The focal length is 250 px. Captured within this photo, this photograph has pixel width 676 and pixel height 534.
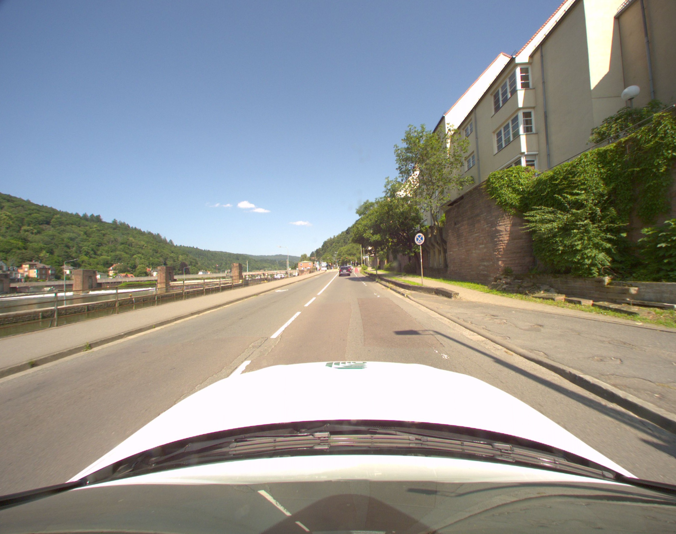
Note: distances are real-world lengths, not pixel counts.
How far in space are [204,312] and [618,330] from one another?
41.6ft

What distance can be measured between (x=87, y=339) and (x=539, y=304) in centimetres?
1260

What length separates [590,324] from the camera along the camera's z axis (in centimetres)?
548

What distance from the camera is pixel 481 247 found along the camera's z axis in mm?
13985

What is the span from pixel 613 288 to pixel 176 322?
13593 millimetres

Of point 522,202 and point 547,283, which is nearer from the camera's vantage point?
point 547,283

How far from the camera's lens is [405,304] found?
9.74m

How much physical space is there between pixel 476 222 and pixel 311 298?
10.2 meters

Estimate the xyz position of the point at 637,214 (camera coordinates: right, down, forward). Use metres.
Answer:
(8.47, -1.46, 7.27)

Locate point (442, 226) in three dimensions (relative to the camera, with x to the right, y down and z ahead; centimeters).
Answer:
(814, -314, 2059)

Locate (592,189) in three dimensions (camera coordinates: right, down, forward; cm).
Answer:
(804, -240, 813)

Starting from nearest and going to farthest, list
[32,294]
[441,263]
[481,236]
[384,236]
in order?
[32,294] < [481,236] < [441,263] < [384,236]

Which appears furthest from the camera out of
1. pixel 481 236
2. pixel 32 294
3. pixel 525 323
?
pixel 481 236

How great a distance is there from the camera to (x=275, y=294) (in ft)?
54.7

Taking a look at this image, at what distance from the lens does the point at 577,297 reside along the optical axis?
833 centimetres

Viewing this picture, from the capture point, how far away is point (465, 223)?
15758 millimetres

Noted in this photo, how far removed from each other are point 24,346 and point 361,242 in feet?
81.4

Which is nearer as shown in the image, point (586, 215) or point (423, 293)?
point (586, 215)

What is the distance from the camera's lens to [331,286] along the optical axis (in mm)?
20202

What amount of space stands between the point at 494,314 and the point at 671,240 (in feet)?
14.7

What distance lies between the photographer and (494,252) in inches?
505

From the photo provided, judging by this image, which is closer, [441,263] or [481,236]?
[481,236]

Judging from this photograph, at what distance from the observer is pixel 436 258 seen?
23.7 m
